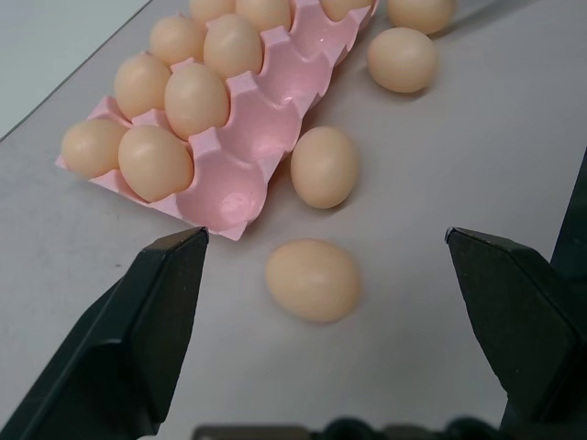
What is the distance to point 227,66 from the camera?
0.221 meters

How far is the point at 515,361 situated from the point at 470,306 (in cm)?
2.1

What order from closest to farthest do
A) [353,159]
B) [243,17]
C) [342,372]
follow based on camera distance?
[342,372], [353,159], [243,17]

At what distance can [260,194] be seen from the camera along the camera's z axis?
0.651ft

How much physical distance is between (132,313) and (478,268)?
3.04 inches

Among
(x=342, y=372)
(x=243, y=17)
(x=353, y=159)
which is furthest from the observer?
(x=243, y=17)

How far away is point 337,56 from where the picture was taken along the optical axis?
220mm

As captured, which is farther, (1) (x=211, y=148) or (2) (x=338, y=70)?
(2) (x=338, y=70)

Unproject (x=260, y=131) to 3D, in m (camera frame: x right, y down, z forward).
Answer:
(-0.021, -0.057, 0.225)

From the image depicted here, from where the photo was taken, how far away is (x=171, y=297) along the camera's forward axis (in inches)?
2.88

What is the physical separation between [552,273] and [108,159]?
0.212 metres

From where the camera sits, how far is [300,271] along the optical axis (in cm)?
16.1

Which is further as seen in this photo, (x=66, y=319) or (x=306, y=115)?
(x=306, y=115)

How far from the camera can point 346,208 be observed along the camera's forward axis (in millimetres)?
208

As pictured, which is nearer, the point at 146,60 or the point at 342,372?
the point at 342,372

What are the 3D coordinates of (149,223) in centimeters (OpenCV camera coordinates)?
(-8.9, 0.1, 22.2)

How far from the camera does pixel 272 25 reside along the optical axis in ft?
0.787

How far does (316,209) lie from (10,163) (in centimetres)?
22.8

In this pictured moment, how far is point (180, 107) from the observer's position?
206 millimetres

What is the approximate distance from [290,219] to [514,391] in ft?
0.493

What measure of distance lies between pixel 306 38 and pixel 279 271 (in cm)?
17.6

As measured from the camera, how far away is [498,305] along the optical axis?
0.079 meters

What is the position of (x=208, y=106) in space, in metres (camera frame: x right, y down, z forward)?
(-0.049, -0.067, 0.208)
